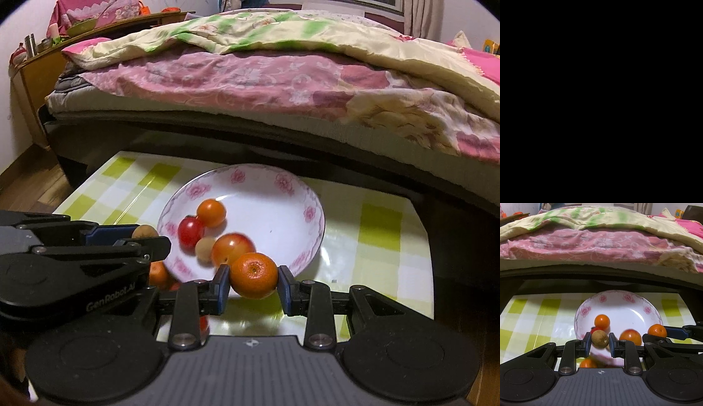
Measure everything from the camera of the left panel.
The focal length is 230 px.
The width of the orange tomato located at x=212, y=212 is 33 mm.
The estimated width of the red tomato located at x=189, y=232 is 28 mm.
